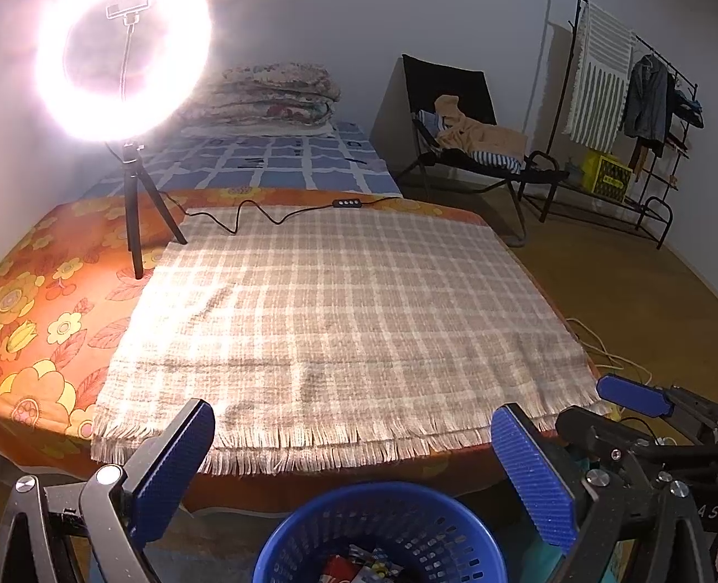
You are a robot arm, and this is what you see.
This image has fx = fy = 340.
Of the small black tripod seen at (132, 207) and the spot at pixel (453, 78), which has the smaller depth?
small black tripod seen at (132, 207)
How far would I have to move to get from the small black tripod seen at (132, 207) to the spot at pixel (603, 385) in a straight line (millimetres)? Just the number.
596
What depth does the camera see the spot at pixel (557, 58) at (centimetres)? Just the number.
161.8
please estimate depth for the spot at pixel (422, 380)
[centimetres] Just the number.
37.7
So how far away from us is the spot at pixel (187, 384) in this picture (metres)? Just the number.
0.323
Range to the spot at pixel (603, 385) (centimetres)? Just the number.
18.7
